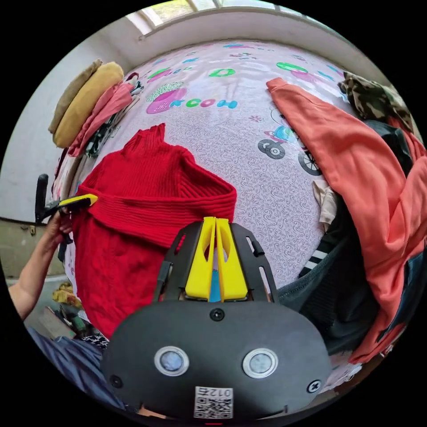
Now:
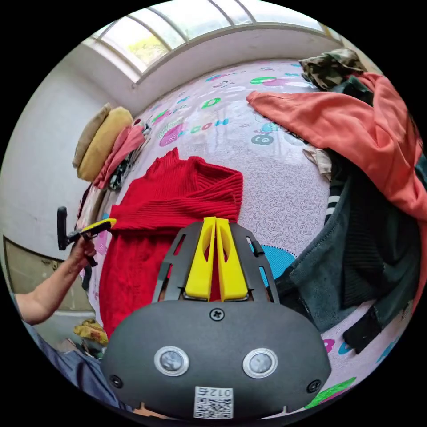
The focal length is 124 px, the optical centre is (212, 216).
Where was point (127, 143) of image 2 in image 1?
[110, 105]
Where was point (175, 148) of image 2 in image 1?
[163, 124]
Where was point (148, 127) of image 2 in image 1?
[139, 86]
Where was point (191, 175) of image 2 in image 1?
[173, 173]
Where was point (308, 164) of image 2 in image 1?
[311, 202]
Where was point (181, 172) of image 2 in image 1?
[163, 162]
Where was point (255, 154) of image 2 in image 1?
[256, 166]
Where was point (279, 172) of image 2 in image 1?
[277, 202]
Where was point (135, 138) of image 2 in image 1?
[120, 99]
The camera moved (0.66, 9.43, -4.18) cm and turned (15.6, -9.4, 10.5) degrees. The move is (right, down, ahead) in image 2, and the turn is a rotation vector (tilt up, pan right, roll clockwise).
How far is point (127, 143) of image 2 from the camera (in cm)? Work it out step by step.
In image 1: (110, 105)
Lens distortion: too large to triangulate
Estimated depth ≈ 52.3 cm
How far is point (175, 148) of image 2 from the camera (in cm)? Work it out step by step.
In image 1: (163, 124)
Lens distortion: too large to triangulate
Estimated depth ≈ 39.5 cm
